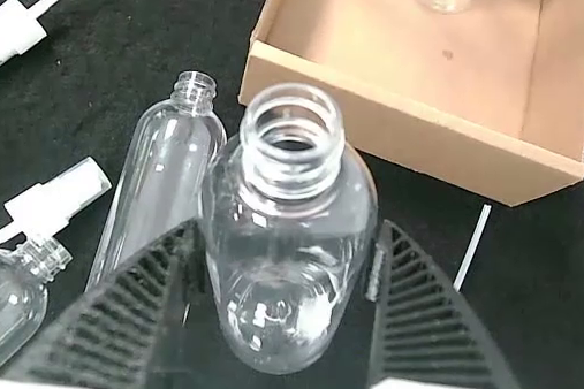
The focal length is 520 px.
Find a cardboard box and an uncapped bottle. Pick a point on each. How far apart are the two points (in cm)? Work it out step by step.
Cardboard box: at (401, 134), depth ≈ 23.2 cm
Uncapped bottle: at (288, 198), depth ≈ 11.0 cm
Gap in the image plane ≈ 6.0 cm
Depth gap = 23.2 - 11.0 = 12.2 cm
Distance = sqrt(gap in the image plane^2 + depth gap^2) = sqrt(6.0^2 + 12.2^2) = 13.6 cm
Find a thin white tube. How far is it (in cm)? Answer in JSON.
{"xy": [475, 245], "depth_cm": 25.2}
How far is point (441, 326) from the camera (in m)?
0.10
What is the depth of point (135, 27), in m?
0.27
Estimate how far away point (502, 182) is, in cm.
23.9
